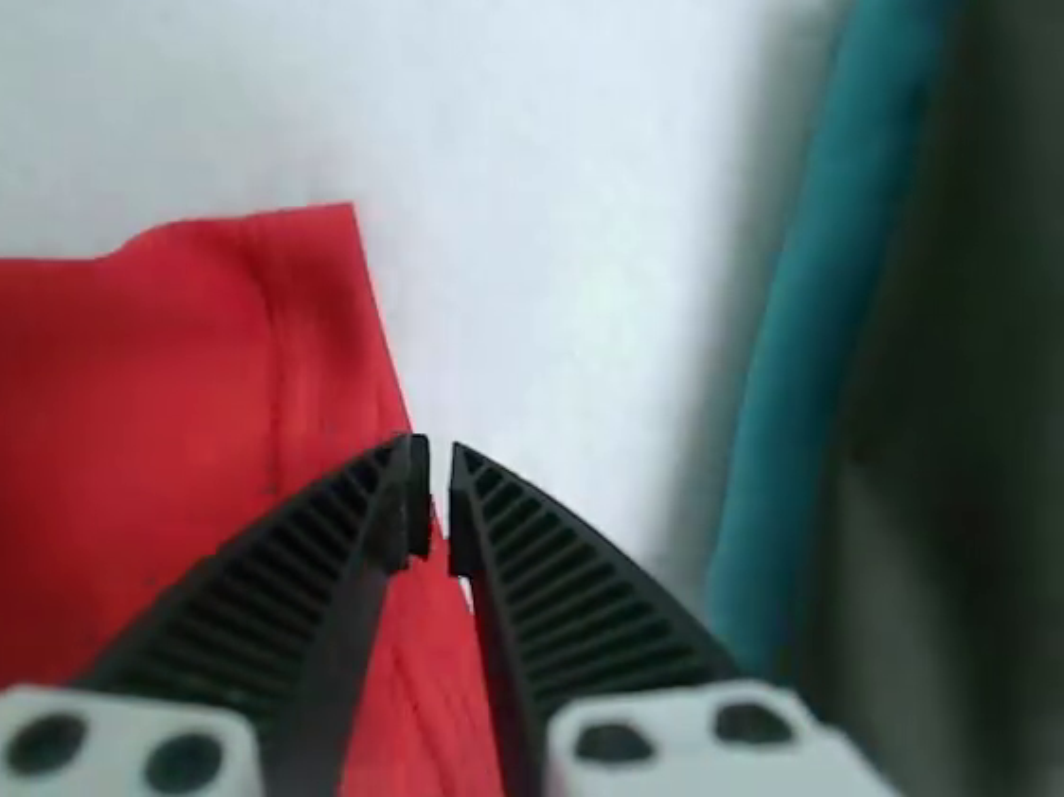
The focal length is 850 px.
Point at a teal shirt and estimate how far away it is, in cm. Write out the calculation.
Location: (818, 324)
Edges: (767, 296), (864, 319)
Span in pixels = sqrt((864 - 767)^2 + (319 - 296)^2) = 100 px
Actual span ≈ 1.7 cm
Distance = focal length * actual span / span in pixels = 850 * 1.7 / 100 = 14.4 cm
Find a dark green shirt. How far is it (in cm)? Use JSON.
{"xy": [970, 362], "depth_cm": 11.5}
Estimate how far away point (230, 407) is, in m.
0.150
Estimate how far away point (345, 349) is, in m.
0.151
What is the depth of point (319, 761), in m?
0.091
